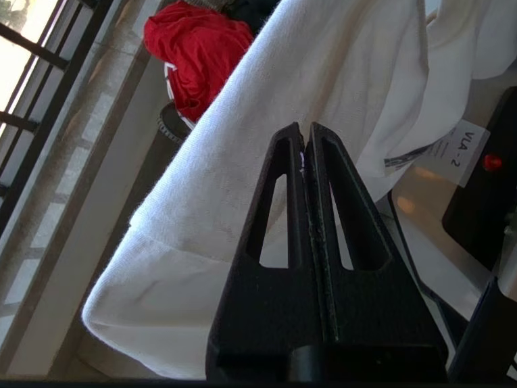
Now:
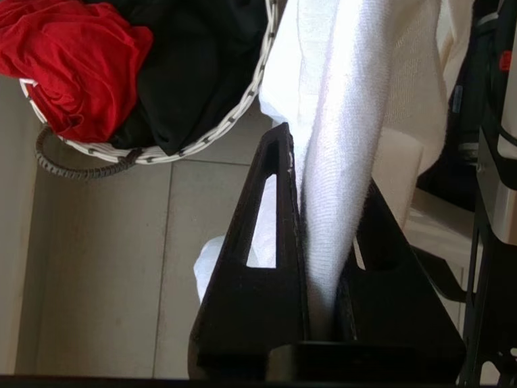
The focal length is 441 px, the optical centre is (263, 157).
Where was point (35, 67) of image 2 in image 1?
[178, 56]
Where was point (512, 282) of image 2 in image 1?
[503, 335]
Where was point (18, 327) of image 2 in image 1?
[99, 259]
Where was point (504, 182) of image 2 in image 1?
out of view
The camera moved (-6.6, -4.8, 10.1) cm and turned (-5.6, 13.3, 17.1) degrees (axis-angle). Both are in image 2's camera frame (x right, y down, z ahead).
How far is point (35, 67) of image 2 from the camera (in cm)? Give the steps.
Same point in image 1: (178, 56)
Lens distortion: small
With the camera's turn undone = (178, 56) rotated by (5.6, -13.3, -17.1) degrees = (25, 49)
Parallax in y = 49 - 67 = -18 px
Pixels from centre = 49 - 157 = -108 px
Depth = (focal length * move down - pixels from centre * move ahead) / parallax = (441 * (-4.8) - (-108) * 10.1) / (-18) = (-2116.8 - (-1090.8)) / (-18) = -1026 / (-18) = 57.0 cm
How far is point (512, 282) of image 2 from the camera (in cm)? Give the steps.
Same point in image 1: (503, 335)
Lens distortion: small
With the camera's turn undone = (503, 335) rotated by (5.6, -13.3, -17.1) degrees = (410, 219)
Parallax in x = 410 - 512 = -102 px
Pixels from centre = 410 - 263 = 147 px
Depth = (focal length * move right - pixels from centre * move ahead) / parallax = (441 * (-6.6) - 147 * 10.1) / (-102) = (-2910.6 - 1484.7) / (-102) = -4395.3 / (-102) = 43.1 cm
